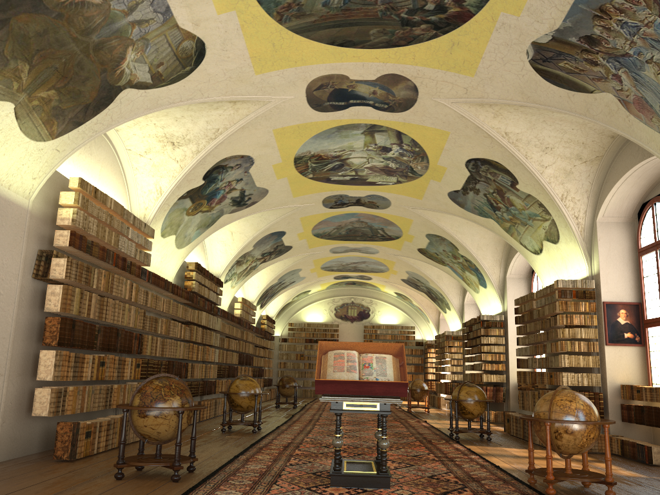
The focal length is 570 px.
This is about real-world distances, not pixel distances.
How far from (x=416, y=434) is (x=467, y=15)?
10407 millimetres

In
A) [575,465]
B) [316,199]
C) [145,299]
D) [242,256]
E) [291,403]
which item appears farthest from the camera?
[291,403]

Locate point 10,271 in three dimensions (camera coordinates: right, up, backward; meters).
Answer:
(-5.03, -0.20, -8.99)

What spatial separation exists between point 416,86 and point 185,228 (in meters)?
7.79

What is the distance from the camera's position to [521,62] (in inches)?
396

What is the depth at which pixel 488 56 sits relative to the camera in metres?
10.2

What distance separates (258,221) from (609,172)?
1178 centimetres

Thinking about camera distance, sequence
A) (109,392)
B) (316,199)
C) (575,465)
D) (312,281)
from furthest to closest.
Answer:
(312,281) → (316,199) → (109,392) → (575,465)

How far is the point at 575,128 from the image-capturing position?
12123mm

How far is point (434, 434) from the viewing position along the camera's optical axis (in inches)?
592

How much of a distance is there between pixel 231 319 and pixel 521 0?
1744 centimetres

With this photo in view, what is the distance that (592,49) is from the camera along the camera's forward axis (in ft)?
29.3

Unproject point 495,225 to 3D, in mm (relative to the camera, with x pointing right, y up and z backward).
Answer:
(5042, 1027, -17428)

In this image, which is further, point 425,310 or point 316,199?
point 425,310

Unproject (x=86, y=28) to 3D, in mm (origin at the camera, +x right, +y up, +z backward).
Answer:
(-3489, 3293, -8173)

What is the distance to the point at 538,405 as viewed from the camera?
26.9 feet

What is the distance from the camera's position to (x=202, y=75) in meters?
10.6

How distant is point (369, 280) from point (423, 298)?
3.58m

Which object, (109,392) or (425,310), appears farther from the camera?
(425,310)

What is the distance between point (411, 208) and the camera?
19894 mm

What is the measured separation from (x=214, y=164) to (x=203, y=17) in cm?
538

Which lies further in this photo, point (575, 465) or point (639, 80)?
point (575, 465)

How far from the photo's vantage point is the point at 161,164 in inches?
533
